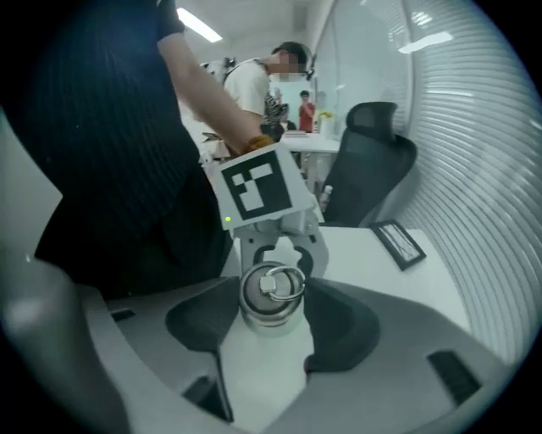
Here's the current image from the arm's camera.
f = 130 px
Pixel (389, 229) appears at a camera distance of 0.282m.
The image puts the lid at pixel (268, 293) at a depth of 0.090m.
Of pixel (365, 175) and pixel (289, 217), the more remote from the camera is pixel (365, 175).
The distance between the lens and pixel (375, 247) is 0.259m.
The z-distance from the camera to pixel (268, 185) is 0.105m.
